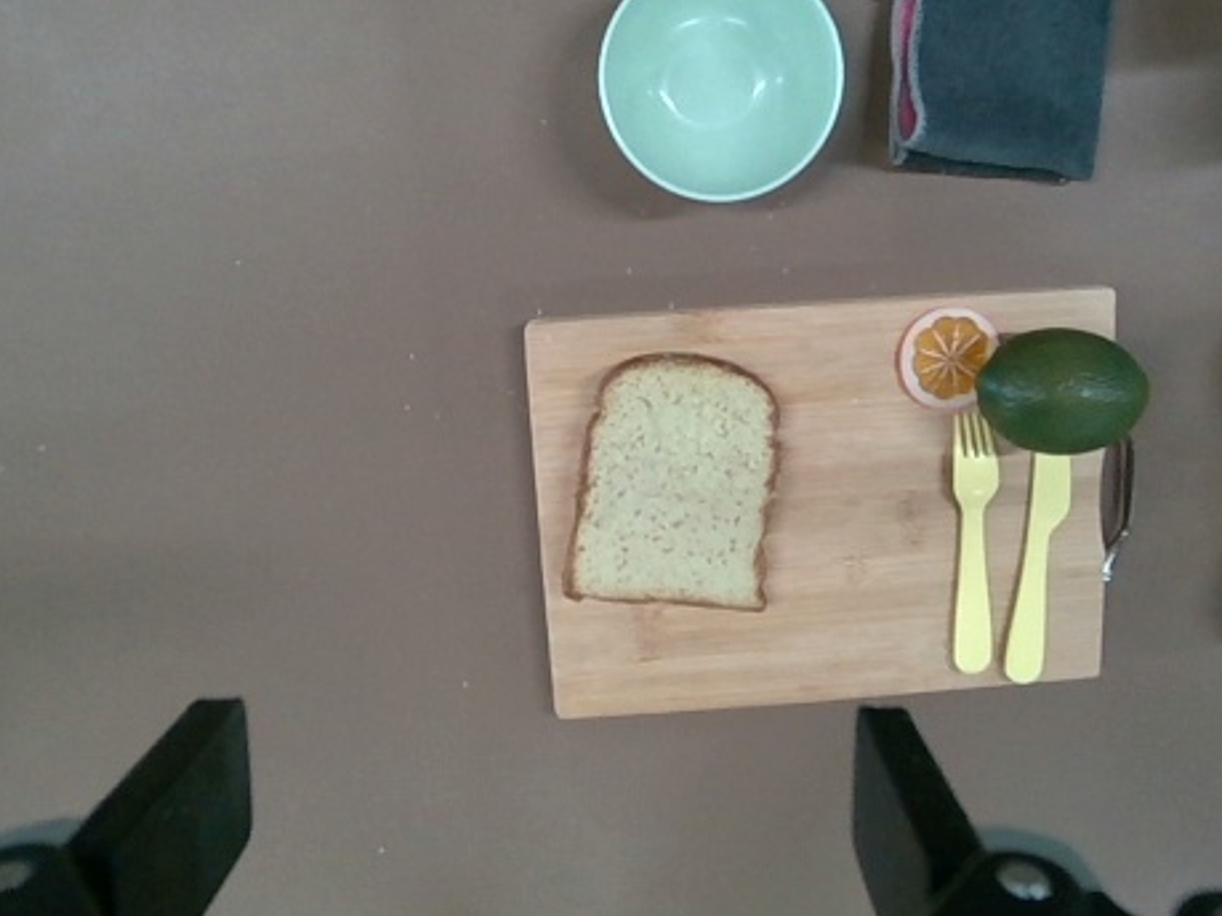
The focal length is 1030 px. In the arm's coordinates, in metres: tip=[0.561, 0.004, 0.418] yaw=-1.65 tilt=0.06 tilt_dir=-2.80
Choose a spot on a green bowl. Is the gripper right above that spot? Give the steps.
Green bowl: at (720, 57)
Going straight down, the gripper lands at: (584, 340)
Gap right in the image ≈ 0.073 m
Gap up in the image ≈ 0.148 m
Image right, in the arm's axes = (cos(yaw), sin(yaw)) = (cos(-1.65), sin(-1.65)) = (-0.079, -0.997)
Image up, in the arm's axes = (-sin(yaw), cos(yaw)) = (0.997, -0.079)
Move = gap right * image right + gap up * image up = 0.073 * (-0.079, -0.997) + 0.148 * (0.997, -0.079) = (0.142, -0.084) m
Target = tip + move = (0.561, 0.004) + (0.142, -0.084) = (0.703, -0.080) m
Distance to move = sqrt(0.142^2 + (-0.084)^2) = 0.165 m
Lined up (within 0.02 m)? 0.165 >= 0.02, so no
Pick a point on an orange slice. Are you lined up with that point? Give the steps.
Orange slice: at (951, 339)
Going straight down, the gripper lands at: (584, 340)
Gap right in the image ≈ 0.201 m
Gap up in the image ≈ -0.003 m
Image right, in the arm's axes = (cos(yaw), sin(yaw)) = (cos(-1.65), sin(-1.65)) = (-0.079, -0.997)
Image up, in the arm's axes = (-sin(yaw), cos(yaw)) = (0.997, -0.079)
Move = gap right * image right + gap up * image up = 0.201 * (-0.079, -0.997) + (-0.003) * (0.997, -0.079) = (-0.019, -0.200) m
Target = tip + move = (0.561, 0.004) + (-0.019, -0.200) = (0.542, -0.196) m
Distance to move = sqrt((-0.019)^2 + (-0.200)^2) = 0.201 m
Lined up (within 0.02 m)? 0.201 >= 0.02, so no
